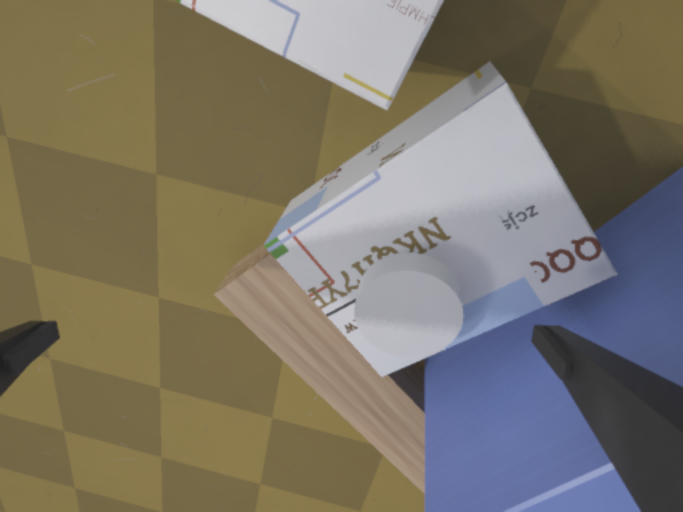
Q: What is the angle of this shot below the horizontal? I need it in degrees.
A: 58°
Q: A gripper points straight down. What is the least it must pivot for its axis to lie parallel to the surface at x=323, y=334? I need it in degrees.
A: 90°
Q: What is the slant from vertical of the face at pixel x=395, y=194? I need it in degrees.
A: 90°
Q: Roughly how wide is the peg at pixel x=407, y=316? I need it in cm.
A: 2.7 cm
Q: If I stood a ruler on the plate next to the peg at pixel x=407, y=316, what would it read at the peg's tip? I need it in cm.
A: 0.9 cm
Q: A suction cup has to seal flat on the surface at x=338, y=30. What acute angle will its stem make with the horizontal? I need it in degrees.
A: 90°
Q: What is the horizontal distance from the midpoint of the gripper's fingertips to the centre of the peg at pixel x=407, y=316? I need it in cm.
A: 2.5 cm
